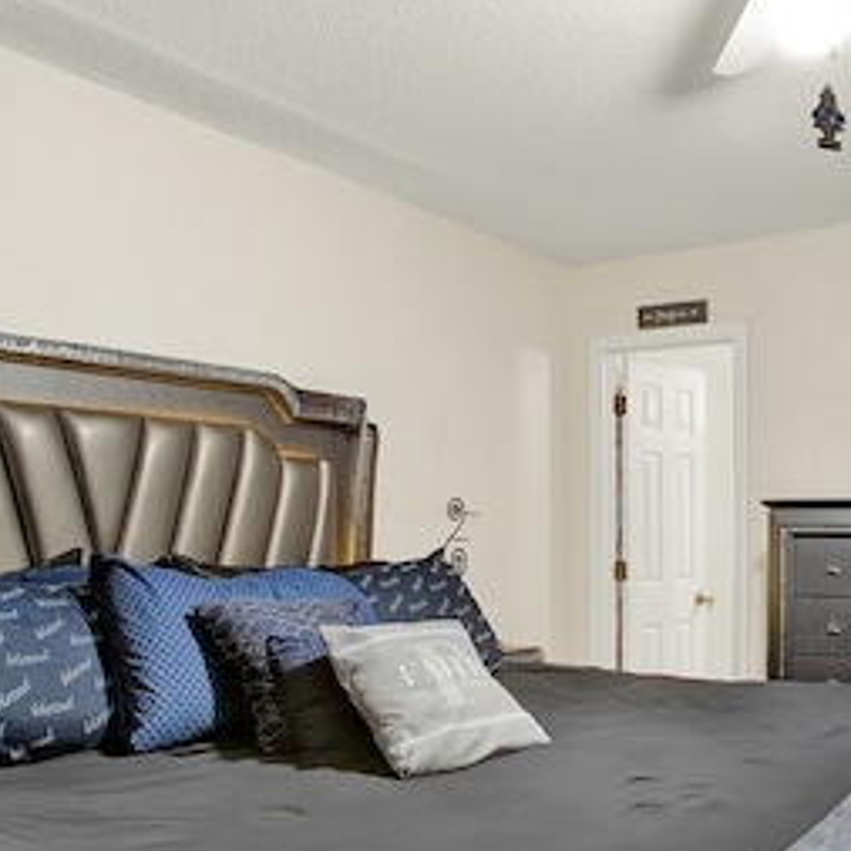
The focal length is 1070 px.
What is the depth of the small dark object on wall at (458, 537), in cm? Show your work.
Opposite edges: (465, 501), (450, 571)
Actual size ~ 26.8 cm
Size in the image = sqrt((465 - 450)**2 + (571 - 501)**2) = 72 px
Depth = focal length * actual size / size in the image = 1070 * 26.8 / 72 = 398.3 cm
